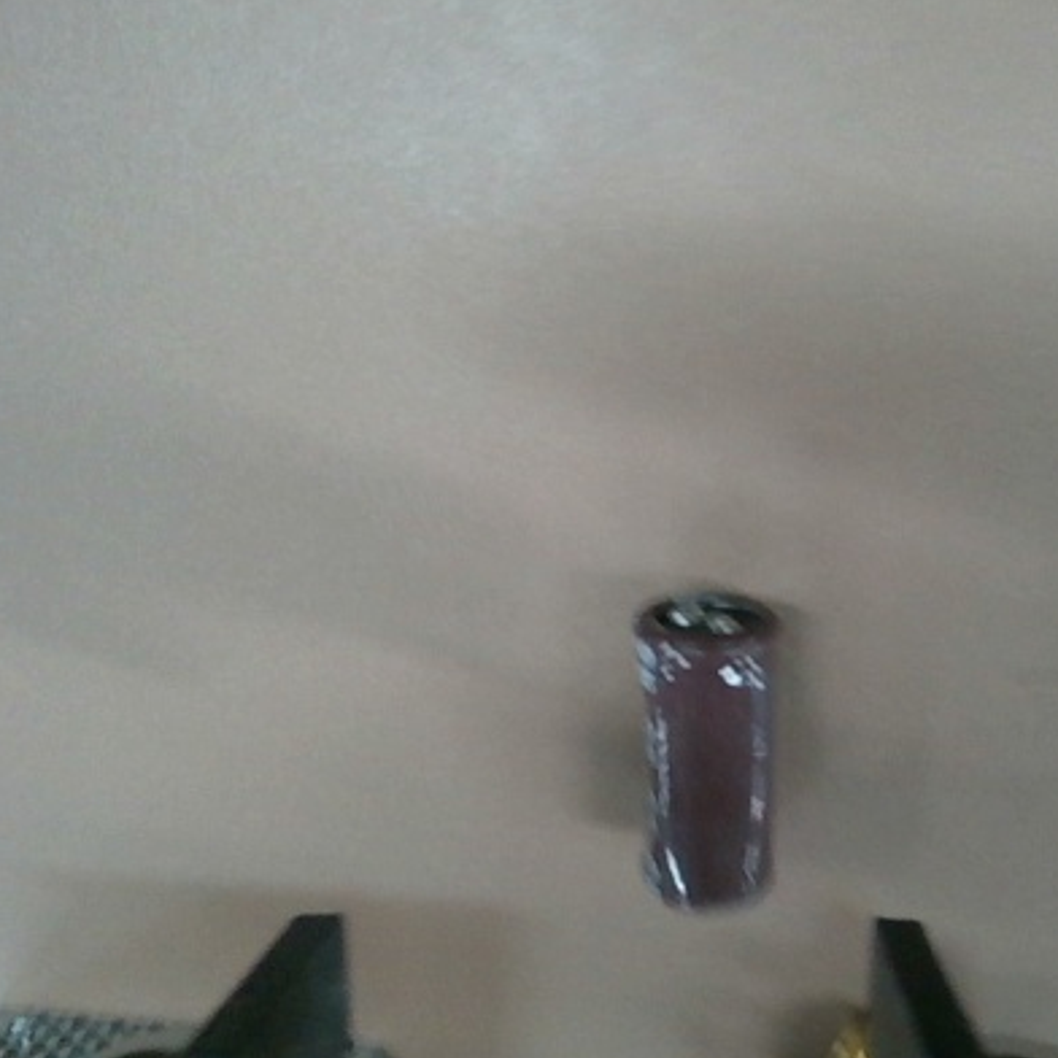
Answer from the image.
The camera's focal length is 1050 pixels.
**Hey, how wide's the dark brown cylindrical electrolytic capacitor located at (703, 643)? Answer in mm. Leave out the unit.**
25

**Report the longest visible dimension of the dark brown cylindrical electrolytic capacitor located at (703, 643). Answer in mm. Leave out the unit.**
65

